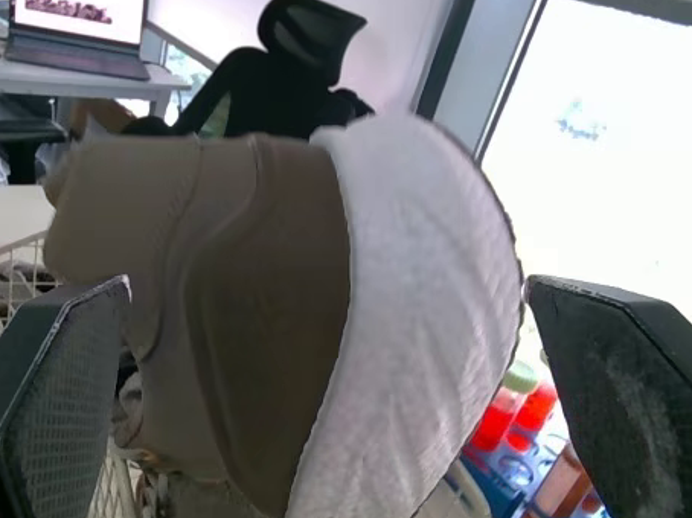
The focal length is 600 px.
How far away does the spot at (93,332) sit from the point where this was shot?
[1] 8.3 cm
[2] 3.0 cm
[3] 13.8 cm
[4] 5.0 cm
[1] 8.3 cm
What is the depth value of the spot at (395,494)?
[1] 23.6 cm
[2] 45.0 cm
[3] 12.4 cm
[3] 12.4 cm
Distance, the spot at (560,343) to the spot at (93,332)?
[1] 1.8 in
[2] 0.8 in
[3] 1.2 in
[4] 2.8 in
[4] 2.8 in
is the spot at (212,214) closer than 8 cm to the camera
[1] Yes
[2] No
[2] No
